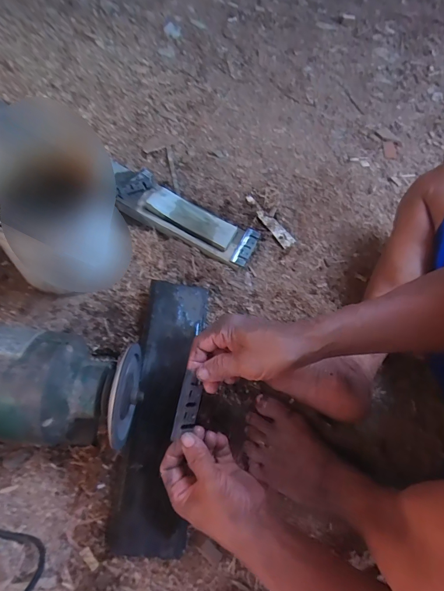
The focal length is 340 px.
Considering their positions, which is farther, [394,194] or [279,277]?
[394,194]

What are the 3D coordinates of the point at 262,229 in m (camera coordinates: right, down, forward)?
(0.082, -0.134, 0.696)

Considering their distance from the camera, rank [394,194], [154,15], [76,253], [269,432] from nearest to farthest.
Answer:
[269,432] → [76,253] → [394,194] → [154,15]

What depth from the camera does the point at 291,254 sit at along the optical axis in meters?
0.670

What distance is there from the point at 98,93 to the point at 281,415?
2.846 ft

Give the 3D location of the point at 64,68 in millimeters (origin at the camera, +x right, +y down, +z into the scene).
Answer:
(-404, -582, 885)

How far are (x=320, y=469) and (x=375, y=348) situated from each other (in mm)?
204

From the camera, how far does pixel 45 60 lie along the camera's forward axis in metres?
0.885

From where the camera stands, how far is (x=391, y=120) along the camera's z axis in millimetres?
857

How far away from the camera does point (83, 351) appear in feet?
1.355

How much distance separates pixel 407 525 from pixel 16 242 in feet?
1.935

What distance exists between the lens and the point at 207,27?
3.337 feet

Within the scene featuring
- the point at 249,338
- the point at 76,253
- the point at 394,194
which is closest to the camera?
the point at 249,338

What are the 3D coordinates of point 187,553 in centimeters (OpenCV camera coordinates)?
(-4.7, 34.8, 46.5)

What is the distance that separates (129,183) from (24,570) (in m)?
0.622

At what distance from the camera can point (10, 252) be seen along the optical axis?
52.4 cm

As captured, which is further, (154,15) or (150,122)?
(154,15)

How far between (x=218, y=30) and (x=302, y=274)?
0.846 metres

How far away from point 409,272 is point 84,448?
1.790 feet

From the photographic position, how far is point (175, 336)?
0.545 meters

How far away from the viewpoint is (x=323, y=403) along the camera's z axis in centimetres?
52.7

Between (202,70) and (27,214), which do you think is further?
(202,70)

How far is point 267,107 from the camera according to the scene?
88.0cm
